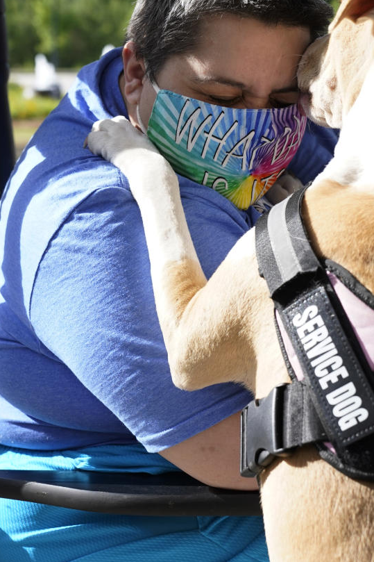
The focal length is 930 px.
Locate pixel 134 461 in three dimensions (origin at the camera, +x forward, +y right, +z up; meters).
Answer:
(1.60, -0.09, -0.31)

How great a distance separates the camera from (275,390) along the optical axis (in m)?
1.29

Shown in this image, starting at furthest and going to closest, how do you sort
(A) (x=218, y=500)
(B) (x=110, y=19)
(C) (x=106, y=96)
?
(B) (x=110, y=19)
(C) (x=106, y=96)
(A) (x=218, y=500)

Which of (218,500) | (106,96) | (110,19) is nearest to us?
(218,500)

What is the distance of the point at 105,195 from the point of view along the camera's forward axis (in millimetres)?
1593

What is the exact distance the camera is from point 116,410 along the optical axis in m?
1.47

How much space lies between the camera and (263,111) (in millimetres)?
1733

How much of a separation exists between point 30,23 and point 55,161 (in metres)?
39.0

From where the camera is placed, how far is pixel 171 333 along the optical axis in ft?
4.80

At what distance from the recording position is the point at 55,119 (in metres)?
1.82

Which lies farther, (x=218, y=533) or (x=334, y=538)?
(x=218, y=533)

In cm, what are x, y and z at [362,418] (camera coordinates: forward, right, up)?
(120, 23, -18)

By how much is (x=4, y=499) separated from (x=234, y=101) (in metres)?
0.83

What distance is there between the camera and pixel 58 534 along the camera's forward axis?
1593mm

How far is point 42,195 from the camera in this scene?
1640 mm

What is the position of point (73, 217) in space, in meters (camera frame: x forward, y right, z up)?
(1.55, -0.19, 0.10)

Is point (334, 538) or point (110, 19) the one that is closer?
point (334, 538)

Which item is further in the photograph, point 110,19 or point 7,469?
point 110,19

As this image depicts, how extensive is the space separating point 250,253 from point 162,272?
0.16m

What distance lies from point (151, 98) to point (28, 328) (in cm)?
51

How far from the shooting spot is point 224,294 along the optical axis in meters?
1.43

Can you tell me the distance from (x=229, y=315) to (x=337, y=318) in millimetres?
223

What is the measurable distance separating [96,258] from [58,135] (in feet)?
1.14
